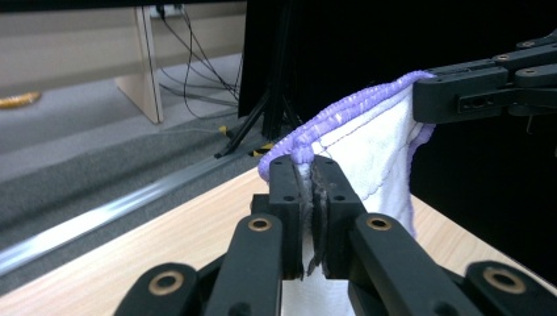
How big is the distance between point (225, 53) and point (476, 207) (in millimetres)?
1493

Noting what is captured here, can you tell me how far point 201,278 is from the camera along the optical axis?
0.06 metres

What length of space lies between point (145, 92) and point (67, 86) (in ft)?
1.31

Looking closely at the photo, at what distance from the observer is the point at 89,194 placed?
1215mm

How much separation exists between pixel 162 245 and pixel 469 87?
0.40 metres

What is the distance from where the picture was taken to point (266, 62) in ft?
4.61

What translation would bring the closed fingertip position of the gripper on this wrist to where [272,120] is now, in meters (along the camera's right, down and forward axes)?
(-0.043, -0.214, 1.454)

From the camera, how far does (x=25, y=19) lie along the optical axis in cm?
104.9

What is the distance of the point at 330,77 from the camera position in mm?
1271

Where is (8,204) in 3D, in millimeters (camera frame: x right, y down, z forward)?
(-1071, 184, 1123)

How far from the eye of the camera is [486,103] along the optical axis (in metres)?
0.14

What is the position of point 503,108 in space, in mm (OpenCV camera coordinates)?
(110, -24, 139)

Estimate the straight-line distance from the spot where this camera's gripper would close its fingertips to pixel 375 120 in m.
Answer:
0.04

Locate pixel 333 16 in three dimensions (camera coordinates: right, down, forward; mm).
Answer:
(221, -575, 1154)

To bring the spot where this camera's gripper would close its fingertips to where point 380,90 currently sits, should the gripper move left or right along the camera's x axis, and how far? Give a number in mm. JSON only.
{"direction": "right", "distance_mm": 39}

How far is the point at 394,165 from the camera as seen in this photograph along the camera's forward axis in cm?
13.7

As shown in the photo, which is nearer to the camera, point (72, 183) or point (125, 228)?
point (125, 228)

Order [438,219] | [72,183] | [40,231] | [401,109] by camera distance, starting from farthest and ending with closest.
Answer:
[72,183] → [40,231] → [438,219] → [401,109]

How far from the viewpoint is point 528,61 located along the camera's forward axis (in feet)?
0.49

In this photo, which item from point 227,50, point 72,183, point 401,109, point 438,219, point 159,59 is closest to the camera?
point 401,109

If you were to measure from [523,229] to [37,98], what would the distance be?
2410 mm

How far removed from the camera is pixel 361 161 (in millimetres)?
120

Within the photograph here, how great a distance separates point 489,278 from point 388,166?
0.08 m

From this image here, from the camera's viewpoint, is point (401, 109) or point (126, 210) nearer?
point (401, 109)

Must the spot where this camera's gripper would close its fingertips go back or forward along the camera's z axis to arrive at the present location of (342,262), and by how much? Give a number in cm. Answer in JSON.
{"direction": "back", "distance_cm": 3.7}

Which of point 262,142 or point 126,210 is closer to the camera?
point 126,210

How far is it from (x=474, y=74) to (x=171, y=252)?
0.39 meters
